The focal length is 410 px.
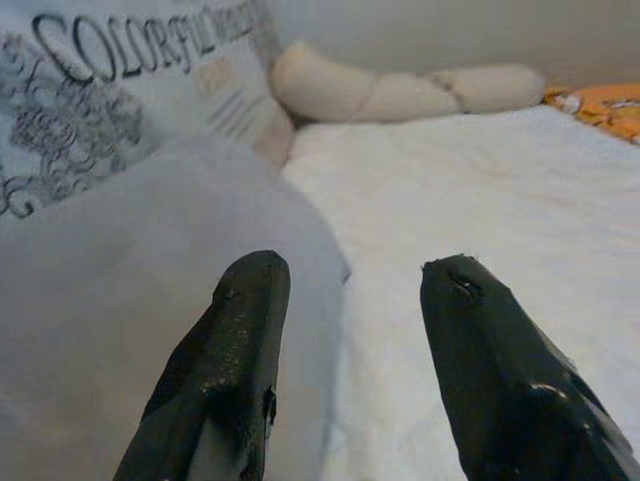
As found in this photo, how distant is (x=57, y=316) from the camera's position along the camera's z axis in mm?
174

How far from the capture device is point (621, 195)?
63.8cm

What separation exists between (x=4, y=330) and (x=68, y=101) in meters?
0.24

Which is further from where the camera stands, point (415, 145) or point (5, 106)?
point (415, 145)

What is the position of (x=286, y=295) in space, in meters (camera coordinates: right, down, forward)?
(-0.008, 0.013, 0.095)

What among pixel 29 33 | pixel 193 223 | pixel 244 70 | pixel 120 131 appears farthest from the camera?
pixel 244 70

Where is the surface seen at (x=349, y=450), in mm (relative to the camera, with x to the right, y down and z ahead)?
(22, 157, 307)

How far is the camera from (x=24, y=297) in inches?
6.87

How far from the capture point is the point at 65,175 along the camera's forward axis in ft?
1.04

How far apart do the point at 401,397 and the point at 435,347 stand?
27.9cm

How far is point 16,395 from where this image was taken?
150 mm

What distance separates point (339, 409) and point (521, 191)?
518 millimetres

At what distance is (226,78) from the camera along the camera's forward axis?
709mm

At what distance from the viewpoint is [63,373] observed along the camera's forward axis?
6.35 inches

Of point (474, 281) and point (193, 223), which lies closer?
point (474, 281)

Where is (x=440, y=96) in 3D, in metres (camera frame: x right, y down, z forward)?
(0.315, -0.376, 1.069)

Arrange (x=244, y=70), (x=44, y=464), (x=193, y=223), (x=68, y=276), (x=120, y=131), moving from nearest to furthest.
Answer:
1. (x=44, y=464)
2. (x=68, y=276)
3. (x=193, y=223)
4. (x=120, y=131)
5. (x=244, y=70)

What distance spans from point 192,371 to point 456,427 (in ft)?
0.17

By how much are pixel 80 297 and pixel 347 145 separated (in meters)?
0.80

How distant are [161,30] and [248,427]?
0.57 metres

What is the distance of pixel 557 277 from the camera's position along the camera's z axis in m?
0.48

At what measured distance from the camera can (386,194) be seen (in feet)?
2.32

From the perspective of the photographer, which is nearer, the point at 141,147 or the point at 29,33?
the point at 29,33
